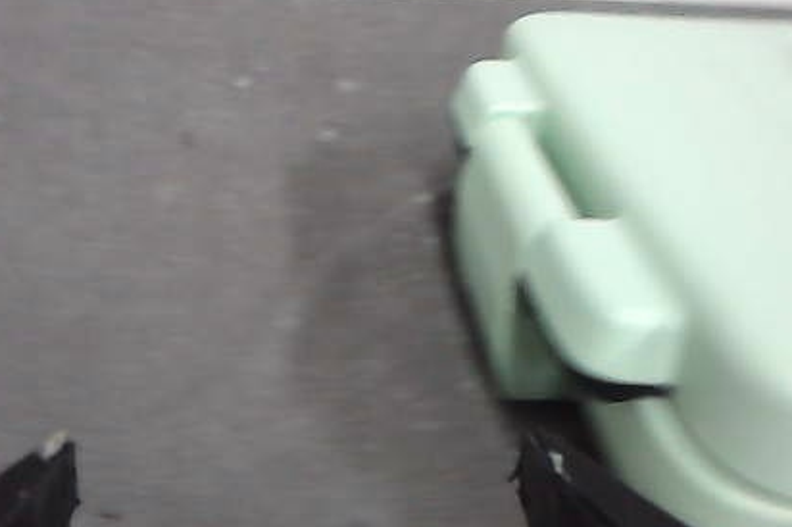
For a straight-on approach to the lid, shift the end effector 14.0 centimetres to the right and 0.4 centimetres up.
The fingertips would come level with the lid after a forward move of 17.3 centimetres.
